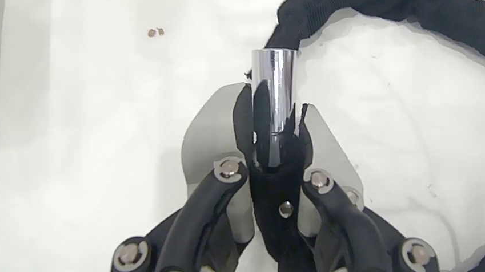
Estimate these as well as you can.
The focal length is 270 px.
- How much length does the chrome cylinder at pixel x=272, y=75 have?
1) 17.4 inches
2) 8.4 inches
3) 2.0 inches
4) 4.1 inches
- 3) 2.0 inches
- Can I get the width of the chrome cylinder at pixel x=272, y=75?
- 0.8 inches
